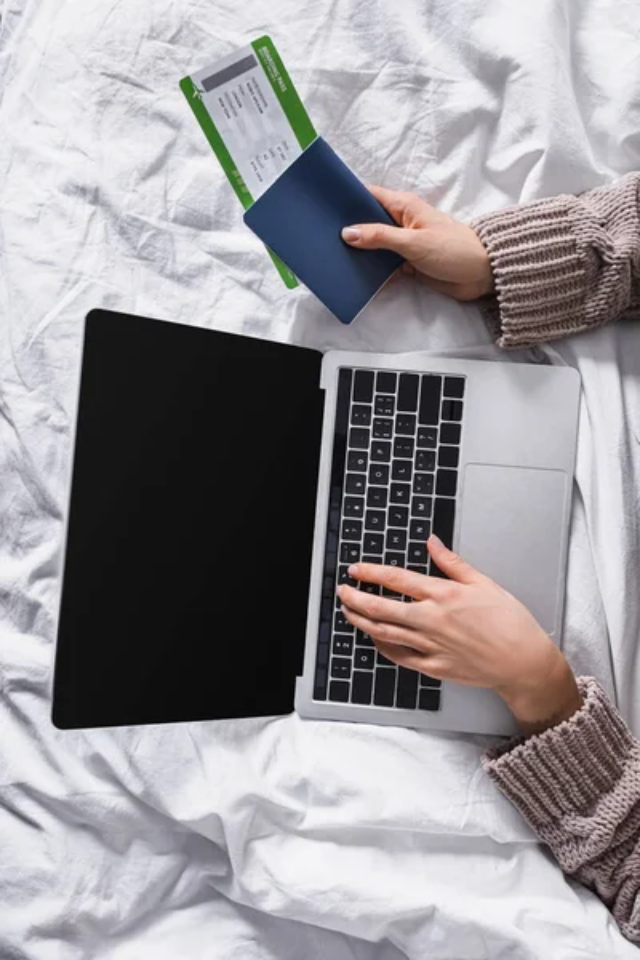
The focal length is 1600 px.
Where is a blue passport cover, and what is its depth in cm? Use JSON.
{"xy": [320, 226], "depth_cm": 123.2}
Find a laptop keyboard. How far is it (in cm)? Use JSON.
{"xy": [384, 519], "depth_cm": 125.2}
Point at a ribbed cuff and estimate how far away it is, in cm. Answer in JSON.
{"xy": [533, 272], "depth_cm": 125.2}
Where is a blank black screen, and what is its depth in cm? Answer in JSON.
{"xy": [188, 525], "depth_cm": 119.1}
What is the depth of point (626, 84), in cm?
127.8
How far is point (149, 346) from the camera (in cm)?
117.8
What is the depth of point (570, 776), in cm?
123.1
